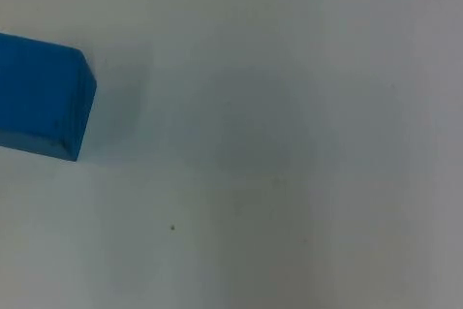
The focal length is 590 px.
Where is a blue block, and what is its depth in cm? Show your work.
Location: (33, 88)
Edge pixels: (18, 148), (45, 42)
Size in the image = sqrt((45 - 18)^2 + (148 - 42)^2) = 109 px
Real size: about 6.1 cm
Depth = focal length * real size / size in the image = 590 * 6.1 / 109 = 33.0 cm
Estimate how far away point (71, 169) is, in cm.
34.5
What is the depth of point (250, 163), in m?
0.338
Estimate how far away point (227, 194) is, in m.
0.336
